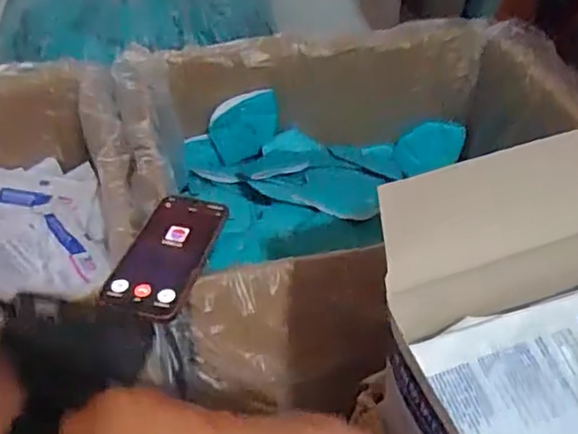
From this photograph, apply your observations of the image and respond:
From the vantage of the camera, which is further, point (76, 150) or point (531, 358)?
point (76, 150)

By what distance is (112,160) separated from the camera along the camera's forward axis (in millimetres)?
679

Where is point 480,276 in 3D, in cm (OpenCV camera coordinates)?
(12.6, 3.9, 39.2)

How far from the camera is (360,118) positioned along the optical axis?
1.007 m

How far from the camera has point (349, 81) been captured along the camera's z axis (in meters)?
0.953

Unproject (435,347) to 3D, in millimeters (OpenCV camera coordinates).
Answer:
(99, 88, 401)

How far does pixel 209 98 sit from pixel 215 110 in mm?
28

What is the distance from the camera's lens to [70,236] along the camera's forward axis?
69.1 centimetres

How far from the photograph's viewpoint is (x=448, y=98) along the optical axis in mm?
1024

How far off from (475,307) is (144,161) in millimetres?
414

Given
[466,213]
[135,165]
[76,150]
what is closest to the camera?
[466,213]

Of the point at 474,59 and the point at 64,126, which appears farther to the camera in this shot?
the point at 474,59

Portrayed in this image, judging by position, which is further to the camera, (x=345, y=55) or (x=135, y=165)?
(x=345, y=55)

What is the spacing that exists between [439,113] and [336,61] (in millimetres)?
236

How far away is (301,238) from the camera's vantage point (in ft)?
2.399

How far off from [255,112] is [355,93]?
17.2 centimetres

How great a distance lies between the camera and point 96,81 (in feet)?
2.612

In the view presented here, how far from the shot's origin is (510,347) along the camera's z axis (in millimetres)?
398

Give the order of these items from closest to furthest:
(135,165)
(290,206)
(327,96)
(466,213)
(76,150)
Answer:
(466,213) → (135,165) → (290,206) → (76,150) → (327,96)

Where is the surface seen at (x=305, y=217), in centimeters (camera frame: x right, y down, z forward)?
(2.1, 0.1, 76.9)

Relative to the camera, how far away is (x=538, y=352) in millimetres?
393

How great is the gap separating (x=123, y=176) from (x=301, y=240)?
0.223 metres

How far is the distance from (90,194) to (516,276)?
1.839 feet
